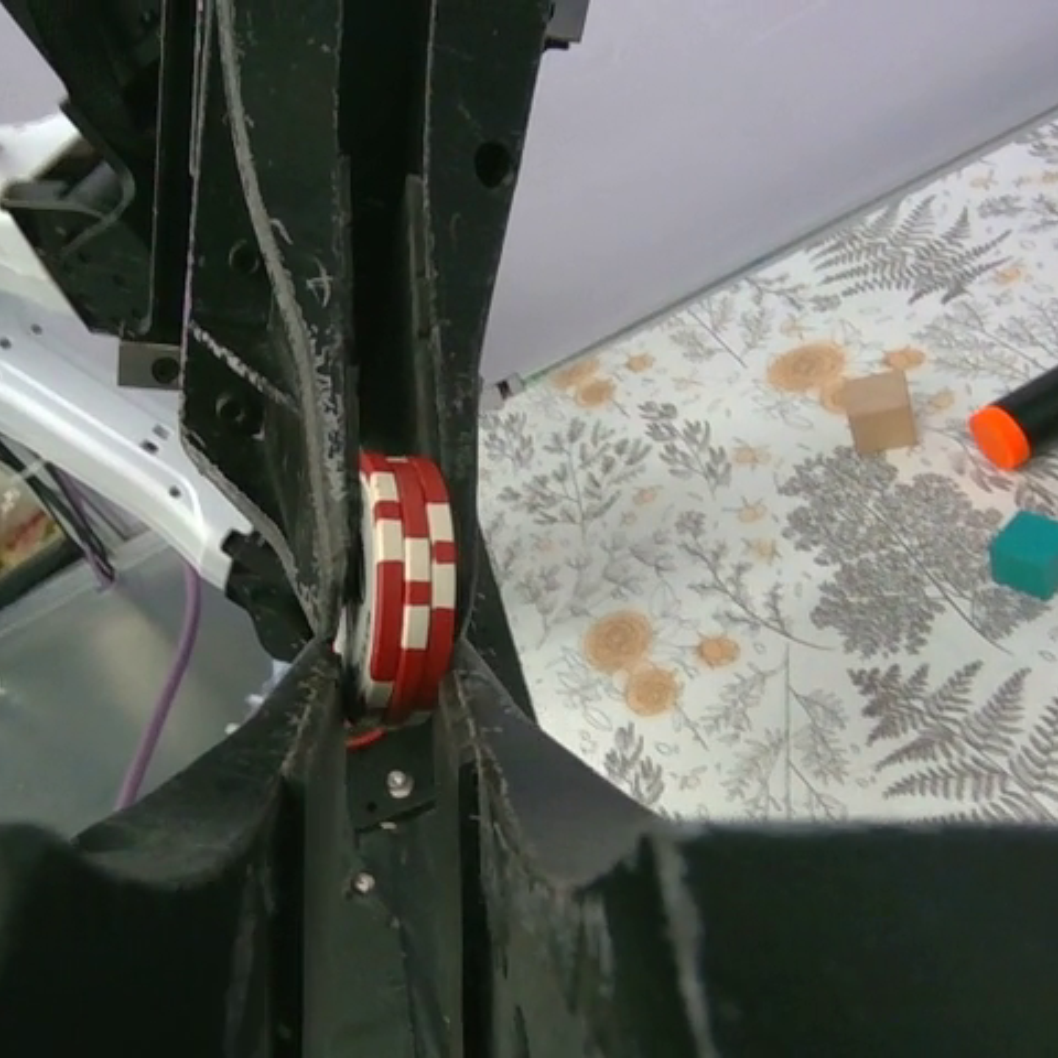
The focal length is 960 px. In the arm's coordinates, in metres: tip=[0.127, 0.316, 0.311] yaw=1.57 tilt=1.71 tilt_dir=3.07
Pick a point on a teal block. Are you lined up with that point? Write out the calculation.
Teal block: pixel (1039, 545)
Going straight down, the gripper lands at: (391, 656)
Gap right in the picture ≈ 0.168 m
Gap up in the picture ≈ 0.209 m
Picture right, in the arm's axes = (cos(yaw), sin(yaw)) = (cos(1.57), sin(1.57)) = (0.001, 1.000)
Picture up, in the arm's axes = (-sin(yaw), cos(yaw)) = (-1.000, 0.001)
Move = gap right · picture right + gap up · picture up = 0.168 · (0.001, 1.000) + 0.209 · (-1.000, 0.001) = (-0.209, 0.168) m
New position = tip + move = (0.127, 0.316) + (-0.209, 0.168) = (-0.082, 0.484) m
Length of the move = √((-0.209)² + 0.168²) = 0.268 m
Lined up (within 0.02 m)? 0.268 ≥ 0.02, so no
